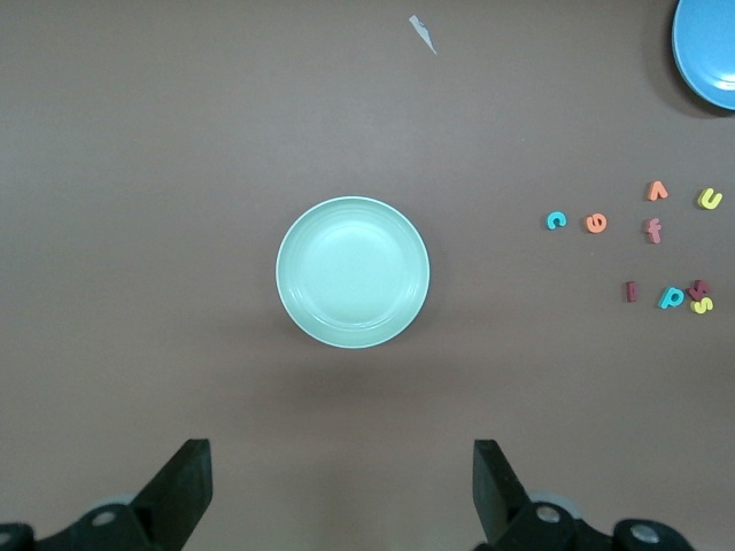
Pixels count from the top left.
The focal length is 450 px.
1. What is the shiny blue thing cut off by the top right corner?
It looks like a blue plate.
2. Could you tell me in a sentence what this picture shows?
A pale green plate sits on a plain grey-brown surface, with small colourful letters and part of a blue plate to the right and two dark gripper fingers at the bottom.
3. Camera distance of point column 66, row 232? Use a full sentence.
The depth of point column 66, row 232 is 0.583 m.
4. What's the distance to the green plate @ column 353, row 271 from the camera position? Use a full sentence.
The distance from the camera to the green plate @ column 353, row 271 comes out to 0.591 m.
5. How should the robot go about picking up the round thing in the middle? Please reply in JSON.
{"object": "pale green plate", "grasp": "pinch the rim on one side", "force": "gentle but firm", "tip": "keep it level while lifting"}
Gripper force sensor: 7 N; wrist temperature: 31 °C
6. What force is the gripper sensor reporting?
The gripper force sensor reads 7 N.
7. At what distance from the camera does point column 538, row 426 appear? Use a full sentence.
The camera depth at point column 538, row 426 is 0.633 m.
